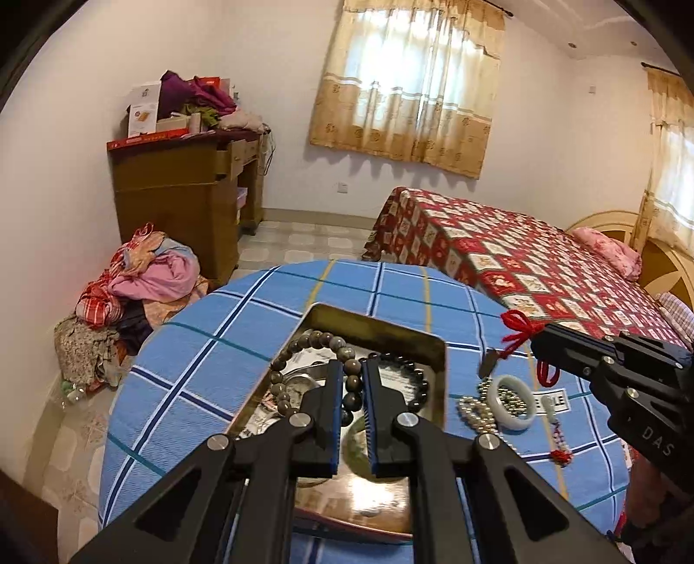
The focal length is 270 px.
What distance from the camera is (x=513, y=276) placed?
56.4 centimetres

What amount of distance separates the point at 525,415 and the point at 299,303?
0.308m

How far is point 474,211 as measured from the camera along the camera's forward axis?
1.154 metres

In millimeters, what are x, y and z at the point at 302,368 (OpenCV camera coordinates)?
(-45, 65, 245)

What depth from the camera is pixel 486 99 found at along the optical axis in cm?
156.5

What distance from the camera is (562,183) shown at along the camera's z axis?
1.843m

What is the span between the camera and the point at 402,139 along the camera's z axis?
5.905ft

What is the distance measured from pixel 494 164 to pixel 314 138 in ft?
5.223

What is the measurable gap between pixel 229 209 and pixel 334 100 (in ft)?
4.033

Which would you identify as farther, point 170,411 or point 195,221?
point 195,221

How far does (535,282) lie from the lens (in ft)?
1.800

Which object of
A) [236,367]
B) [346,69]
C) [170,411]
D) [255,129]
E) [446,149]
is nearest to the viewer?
[170,411]

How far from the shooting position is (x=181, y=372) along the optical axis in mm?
211

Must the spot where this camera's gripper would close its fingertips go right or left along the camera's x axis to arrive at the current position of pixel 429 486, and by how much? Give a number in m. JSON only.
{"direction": "right", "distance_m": 0.019}

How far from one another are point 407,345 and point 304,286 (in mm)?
165

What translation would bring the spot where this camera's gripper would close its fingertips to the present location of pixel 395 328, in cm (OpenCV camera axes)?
(4.7, -0.5, 14.1)

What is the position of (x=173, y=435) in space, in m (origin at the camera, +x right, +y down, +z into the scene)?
(-0.142, 0.110, 0.159)

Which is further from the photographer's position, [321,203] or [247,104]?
[321,203]

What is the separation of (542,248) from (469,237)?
1.605 feet

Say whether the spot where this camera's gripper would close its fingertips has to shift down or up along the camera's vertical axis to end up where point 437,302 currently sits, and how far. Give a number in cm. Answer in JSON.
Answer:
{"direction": "up", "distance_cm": 3.0}

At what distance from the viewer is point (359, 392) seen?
0.116 metres

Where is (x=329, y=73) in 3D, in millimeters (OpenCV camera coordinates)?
(-149, -1672, 1444)

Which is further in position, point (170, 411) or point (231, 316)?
point (231, 316)

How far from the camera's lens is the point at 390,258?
1332mm

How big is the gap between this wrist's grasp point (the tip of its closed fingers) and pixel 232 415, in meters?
0.133

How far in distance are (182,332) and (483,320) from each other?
1.306 feet

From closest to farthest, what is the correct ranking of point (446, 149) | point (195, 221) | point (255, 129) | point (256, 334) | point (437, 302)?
point (256, 334) → point (437, 302) → point (195, 221) → point (255, 129) → point (446, 149)
